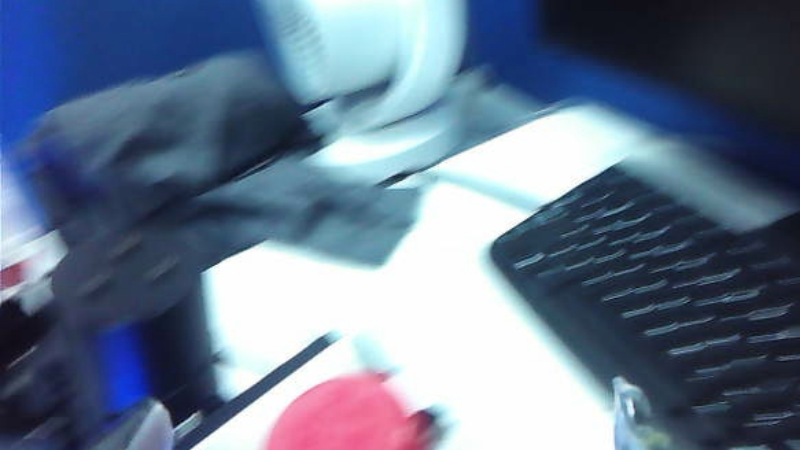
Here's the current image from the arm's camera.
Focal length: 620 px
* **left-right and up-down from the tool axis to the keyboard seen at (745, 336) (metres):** right: 0.18, down: 0.20
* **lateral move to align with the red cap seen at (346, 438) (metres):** left: 0.01
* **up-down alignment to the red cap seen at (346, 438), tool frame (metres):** down: 0.03
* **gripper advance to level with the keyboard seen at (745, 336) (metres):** 0.20
